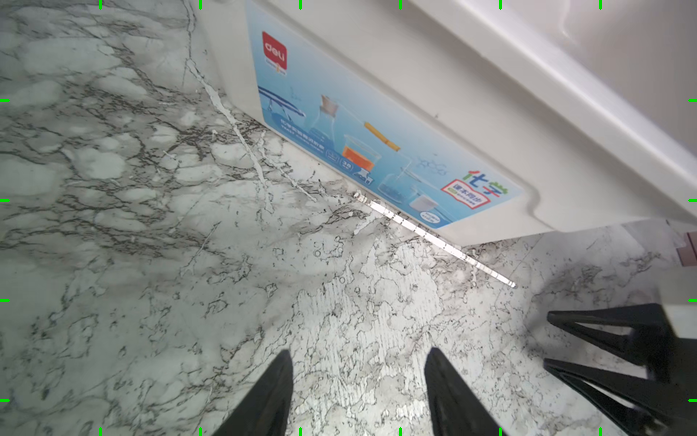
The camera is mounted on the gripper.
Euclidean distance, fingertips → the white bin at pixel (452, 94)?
11.7 cm.

